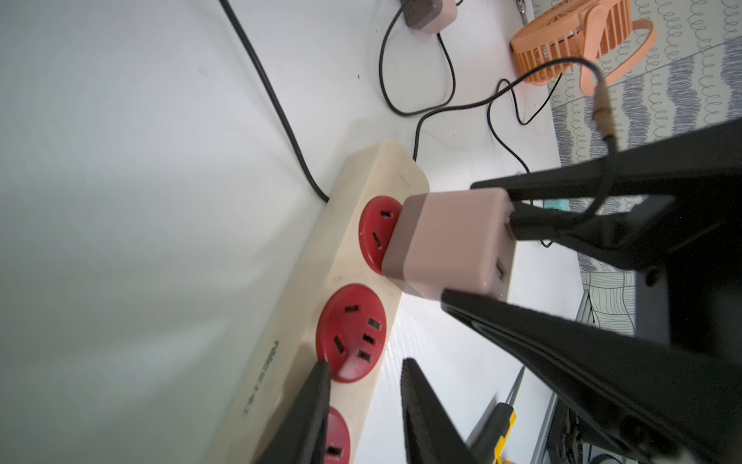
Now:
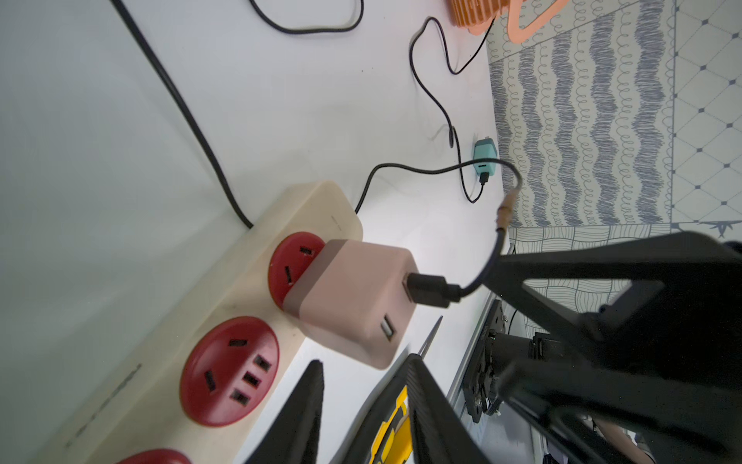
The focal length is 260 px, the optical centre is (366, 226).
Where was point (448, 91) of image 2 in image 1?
[519, 139]
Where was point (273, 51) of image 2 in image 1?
[398, 129]
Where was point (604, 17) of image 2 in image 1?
[681, 60]
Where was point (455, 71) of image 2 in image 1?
[523, 122]
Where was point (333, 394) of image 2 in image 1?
hidden
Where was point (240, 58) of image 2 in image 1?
[378, 139]
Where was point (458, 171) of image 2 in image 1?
hidden
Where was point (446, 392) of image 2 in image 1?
[532, 451]
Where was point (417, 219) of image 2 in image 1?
hidden
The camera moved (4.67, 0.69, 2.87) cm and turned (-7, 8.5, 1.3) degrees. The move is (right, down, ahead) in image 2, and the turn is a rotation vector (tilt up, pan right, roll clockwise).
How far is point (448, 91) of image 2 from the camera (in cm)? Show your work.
Same point in image 1: (519, 139)
Lens distortion: small, but non-square pixels can throw off triangulation
Estimated depth ≈ 34.9 cm
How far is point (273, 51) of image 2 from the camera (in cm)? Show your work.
Same point in image 1: (398, 129)
Lens distortion: small, but non-square pixels can throw off triangulation
Estimated depth ≈ 14.9 cm
